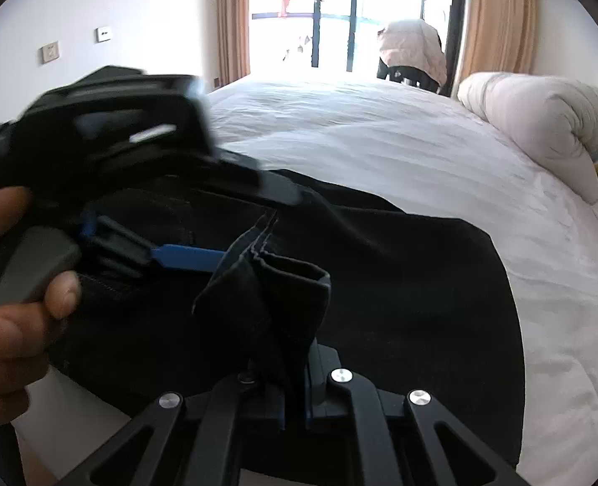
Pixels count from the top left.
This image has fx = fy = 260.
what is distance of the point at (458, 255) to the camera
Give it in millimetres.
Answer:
236 mm
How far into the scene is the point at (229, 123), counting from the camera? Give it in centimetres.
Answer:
46.3 cm
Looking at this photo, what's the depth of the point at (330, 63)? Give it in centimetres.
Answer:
219.2 cm
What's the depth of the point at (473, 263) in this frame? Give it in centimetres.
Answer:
23.1 cm
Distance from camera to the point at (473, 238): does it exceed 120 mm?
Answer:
Yes
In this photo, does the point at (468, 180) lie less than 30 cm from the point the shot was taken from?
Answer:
No
